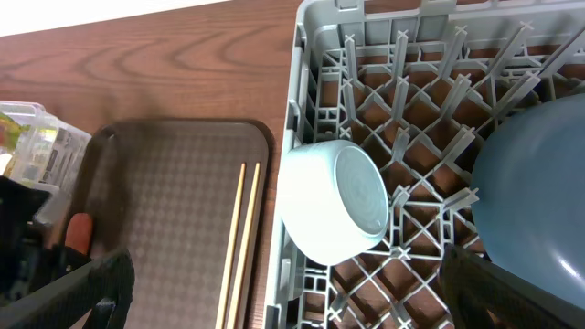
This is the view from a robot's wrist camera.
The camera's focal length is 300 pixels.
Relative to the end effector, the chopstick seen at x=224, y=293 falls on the left.
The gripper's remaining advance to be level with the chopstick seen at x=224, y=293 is 7.3 in.
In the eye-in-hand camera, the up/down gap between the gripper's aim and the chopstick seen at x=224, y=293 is 8.6 in down.
